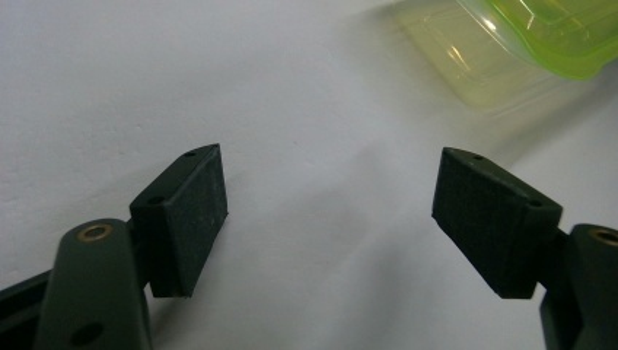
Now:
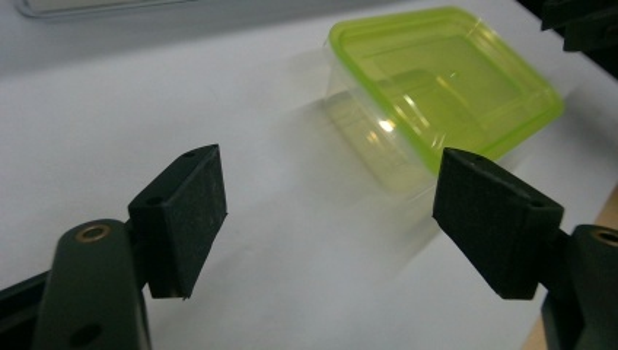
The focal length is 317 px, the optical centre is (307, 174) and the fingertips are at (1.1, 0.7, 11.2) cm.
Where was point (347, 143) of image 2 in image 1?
[420, 53]
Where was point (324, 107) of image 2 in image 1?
[391, 12]
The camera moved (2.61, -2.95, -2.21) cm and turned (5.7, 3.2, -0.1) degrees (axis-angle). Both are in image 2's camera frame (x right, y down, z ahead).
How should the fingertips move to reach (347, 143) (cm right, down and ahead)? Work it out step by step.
Match in image 1: (420, 53)
Lens distortion: small
Without the rotation = (420, 53) rotated by (-5.7, -3.2, 0.1) degrees = (397, 90)
Disparity in y = 90 − 143 = -53 px
Pixels from centre = 90 − 174 = -84 px
Depth = (focal length × move down − pixels from centre × move ahead) ÷ disparity = (317 × (-2.95) − (-84) × (-2.21)) ÷ (-53) = (-935.15 − 185.64) ÷ (-53) = -1120.79 ÷ (-53) = 21.1 cm
Right of the camera = (x − centre x) × depth ÷ focal length = (347 − 307) × 21.1 ÷ 317 = 2.7 cm
Down from the camera = (y − centre y) × depth ÷ focal length = (143 − 174) × 21.1 ÷ 317 = -2.1 cm
Offset = (right, down, depth) − fingertips = (2.7, -2.1, 21.1) − (1.1, 0.7, 11.2) = (1.6, -2.8, 9.9) cm
Between the fingers? no
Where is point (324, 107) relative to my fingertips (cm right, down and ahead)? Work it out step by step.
Match in image 1: (391, 12)
Lens distortion: small
Without the rotation = (391, 12) rotated by (-5.7, -3.2, 0.1) degrees = (369, 52)
Disparity in y = 52 − 107 = -55 px
Pixels from centre = 52 − 174 = -122 px
Depth = (focal length × move down − pixels from centre × move ahead) ÷ disparity = (317 × (-2.95) − (-122) × (-2.21)) ÷ (-55) = (-935.15 − 269.62) ÷ (-55) = -1204.77 ÷ (-55) = 21.9 cm
Right of the camera = (x − centre x) × depth ÷ focal length = (324 − 307) × 21.9 ÷ 317 = 1.2 cm
Down from the camera = (y − centre y) × depth ÷ focal length = (107 − 174) × 21.9 ÷ 317 = -4.6 cm
Offset = (right, down, depth) − fingertips = (1.2, -4.6, 21.9) − (1.1, 0.7, 11.2) = (0.1, -5.3, 10.7) cm
Between the fingers? no
